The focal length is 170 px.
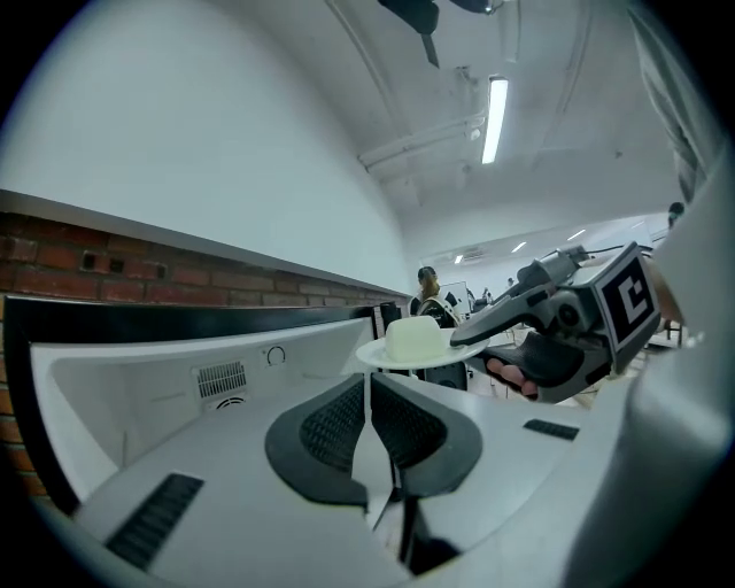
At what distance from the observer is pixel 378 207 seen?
182.7 cm

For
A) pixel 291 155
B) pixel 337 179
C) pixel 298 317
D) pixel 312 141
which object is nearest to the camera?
pixel 298 317

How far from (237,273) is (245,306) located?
0.106 m

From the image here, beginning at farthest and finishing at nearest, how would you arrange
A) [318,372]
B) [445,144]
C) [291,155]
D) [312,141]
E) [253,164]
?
1. [445,144]
2. [312,141]
3. [291,155]
4. [253,164]
5. [318,372]

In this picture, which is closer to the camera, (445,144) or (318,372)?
(318,372)

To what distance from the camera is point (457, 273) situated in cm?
441.1

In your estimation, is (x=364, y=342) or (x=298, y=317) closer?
(x=298, y=317)

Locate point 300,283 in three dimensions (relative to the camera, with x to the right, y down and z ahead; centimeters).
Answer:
(-29.9, -4.5, 74.4)

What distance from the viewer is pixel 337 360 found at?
0.329 meters

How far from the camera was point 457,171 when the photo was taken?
2216 mm

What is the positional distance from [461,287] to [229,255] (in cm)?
507.7

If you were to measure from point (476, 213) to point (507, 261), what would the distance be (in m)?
2.053

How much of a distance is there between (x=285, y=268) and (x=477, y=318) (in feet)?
1.969

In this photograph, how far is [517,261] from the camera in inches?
140.22

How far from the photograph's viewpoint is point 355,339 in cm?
31.6

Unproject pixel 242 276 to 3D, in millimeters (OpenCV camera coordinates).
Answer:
(-405, -55, 494)

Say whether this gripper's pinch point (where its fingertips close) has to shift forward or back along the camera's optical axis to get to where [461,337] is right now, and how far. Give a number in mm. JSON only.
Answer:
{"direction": "forward", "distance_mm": 46}

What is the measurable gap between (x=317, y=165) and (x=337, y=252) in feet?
1.591

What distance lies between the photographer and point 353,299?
119.6cm

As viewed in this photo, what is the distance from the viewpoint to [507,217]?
8.054 ft

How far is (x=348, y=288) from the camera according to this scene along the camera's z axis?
1.160m

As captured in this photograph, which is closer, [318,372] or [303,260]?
[318,372]

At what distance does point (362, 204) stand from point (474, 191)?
2.670m

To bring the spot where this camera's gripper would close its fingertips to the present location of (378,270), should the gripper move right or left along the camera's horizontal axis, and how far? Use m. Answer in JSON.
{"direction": "right", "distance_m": 0.085}

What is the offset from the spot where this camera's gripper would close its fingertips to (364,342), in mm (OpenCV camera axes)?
(-13, 38, 201)

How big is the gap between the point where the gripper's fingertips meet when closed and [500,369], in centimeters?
10.9

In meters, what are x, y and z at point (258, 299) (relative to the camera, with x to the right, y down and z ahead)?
(-0.373, 0.021, 0.541)
